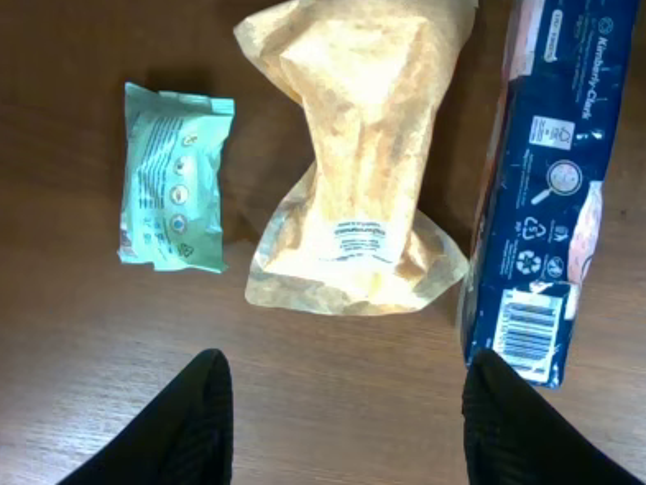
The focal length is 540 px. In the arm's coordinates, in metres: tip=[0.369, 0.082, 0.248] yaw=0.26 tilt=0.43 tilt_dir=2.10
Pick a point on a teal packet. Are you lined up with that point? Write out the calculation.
Teal packet: pixel (179, 122)
Where the gripper would land: (413, 230)
Error right in the image ≈ -0.141 m
Error up in the image ≈ 0.064 m
Image right, in the arm's axes = (cos(yaw), sin(yaw)) = (cos(0.26), sin(0.26)) = (0.966, 0.257)
Image up, in the arm's axes = (-sin(yaw), cos(yaw)) = (-0.257, 0.966)
Move = error right × image right + error up × image up = -0.141 × (0.966, 0.257) + 0.064 × (-0.257, 0.966) = (-0.153, 0.026) m
Goal = tip + move = (0.369, 0.082) + (-0.153, 0.026) = (0.216, 0.108) m
Distance to move = √((-0.153)² + 0.026²) = 0.155 m
Lined up (within 0.02 m)? 0.155 ≥ 0.02, so no
